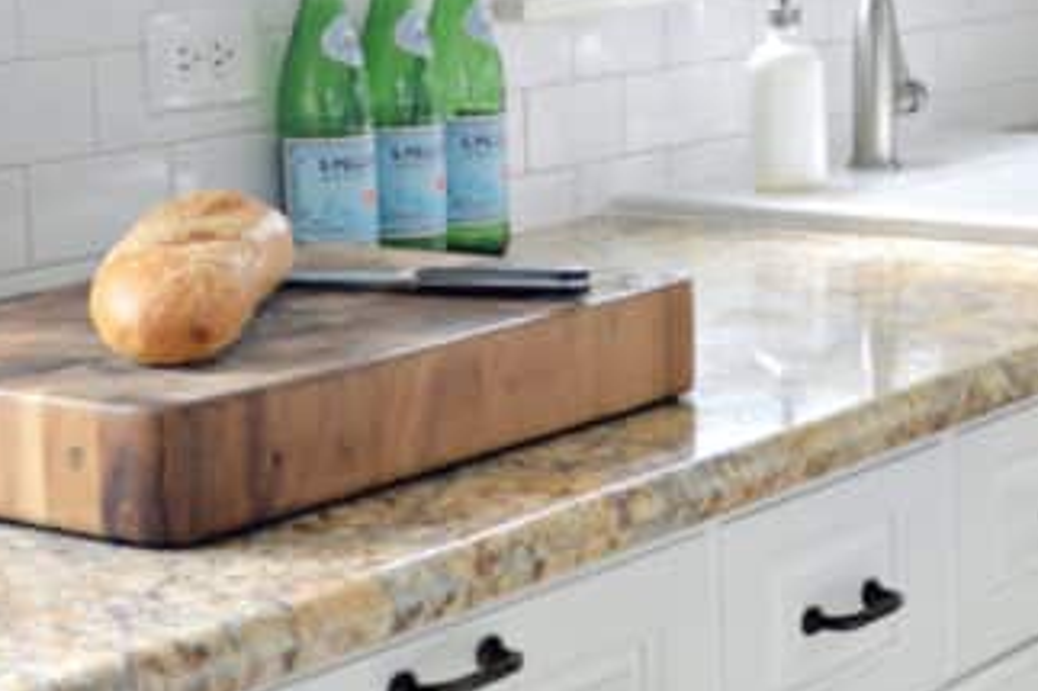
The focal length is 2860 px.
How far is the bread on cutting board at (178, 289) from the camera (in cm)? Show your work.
Opposite edges: (90, 277), (286, 276)
Real span across the view ≈ 12.5 cm
Span in the image = √((286 - 90)² + (277 - 276)²) = 196 px
Distance from the camera = focal length × real span / span in the image = 2860 × 12.5 / 196 = 182.4 cm
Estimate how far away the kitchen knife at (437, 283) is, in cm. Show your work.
Opposite edges: (283, 281), (592, 281)
Real span across the view ≈ 22.4 cm
Span in the image = 592 - 283 = 309 px
Distance from the camera = focal length × real span / span in the image = 2860 × 22.4 / 309 = 207.3 cm
